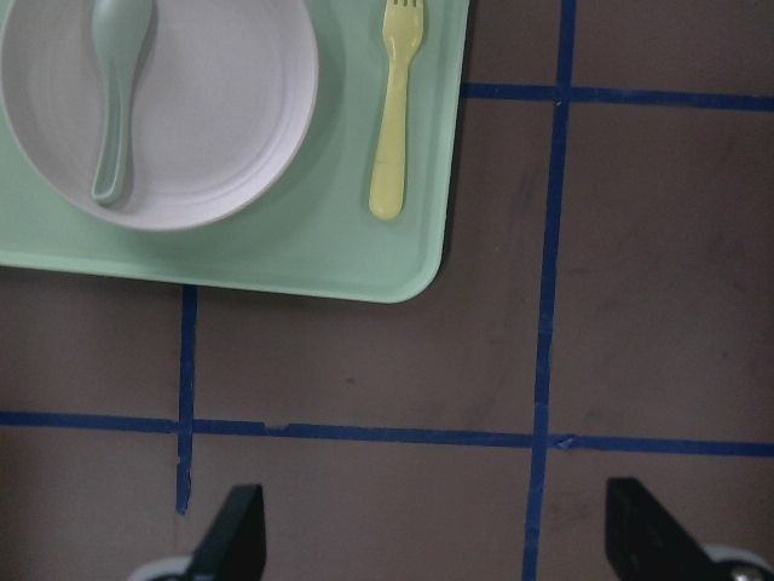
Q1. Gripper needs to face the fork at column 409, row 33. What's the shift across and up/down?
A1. Left: 1 millimeter / up: 204 millimeters.

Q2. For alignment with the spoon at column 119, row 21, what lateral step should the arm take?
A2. Left: 189 millimeters.

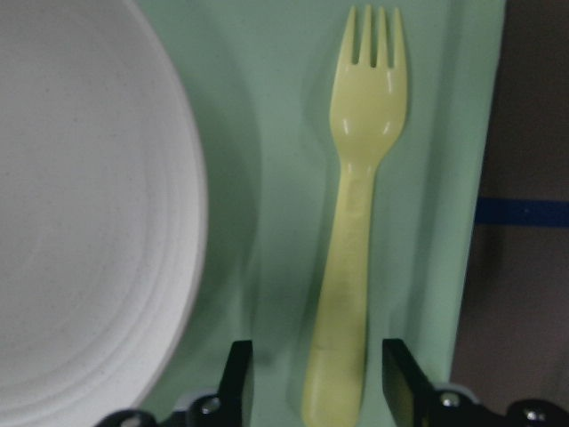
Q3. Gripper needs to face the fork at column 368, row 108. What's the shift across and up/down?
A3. Right: 18 millimeters / up: 97 millimeters.

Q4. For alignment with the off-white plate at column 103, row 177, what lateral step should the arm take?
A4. Left: 81 millimeters.

